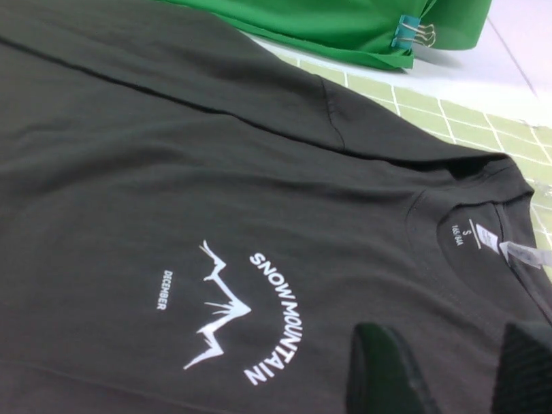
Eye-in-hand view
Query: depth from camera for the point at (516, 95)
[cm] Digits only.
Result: 74.6
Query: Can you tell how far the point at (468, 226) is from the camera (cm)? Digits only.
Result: 45.0
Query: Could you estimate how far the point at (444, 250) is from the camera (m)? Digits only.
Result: 0.419
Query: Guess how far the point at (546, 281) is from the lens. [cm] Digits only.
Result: 42.0
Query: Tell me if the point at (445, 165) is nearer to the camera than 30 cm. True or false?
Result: false
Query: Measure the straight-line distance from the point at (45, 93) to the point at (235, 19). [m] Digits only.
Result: 0.295
